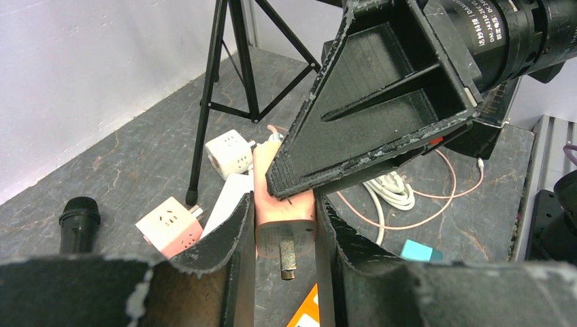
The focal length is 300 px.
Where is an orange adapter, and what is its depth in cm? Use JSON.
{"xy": [285, 231], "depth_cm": 12.6}
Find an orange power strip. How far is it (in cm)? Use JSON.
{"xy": [307, 315], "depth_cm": 32.7}
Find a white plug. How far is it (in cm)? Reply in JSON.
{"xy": [229, 151], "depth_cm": 46.7}
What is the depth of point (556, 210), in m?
0.419
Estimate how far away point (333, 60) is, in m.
0.123
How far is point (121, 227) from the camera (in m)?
0.450
